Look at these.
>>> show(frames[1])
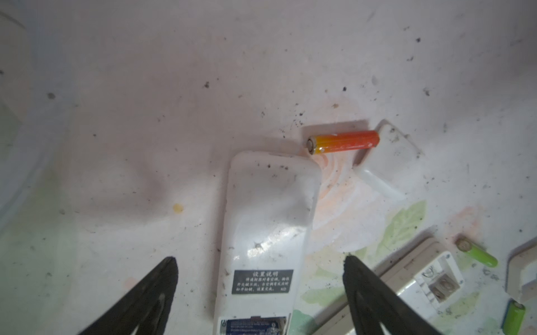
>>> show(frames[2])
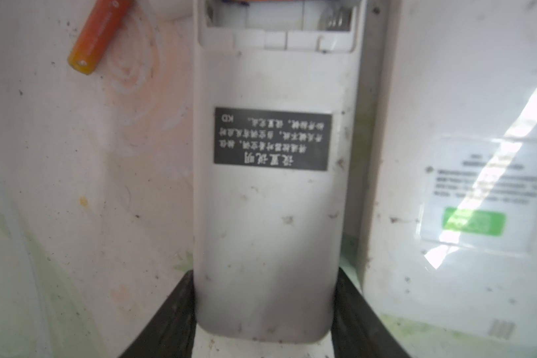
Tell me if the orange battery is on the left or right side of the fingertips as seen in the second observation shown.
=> left
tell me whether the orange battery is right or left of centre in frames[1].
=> right
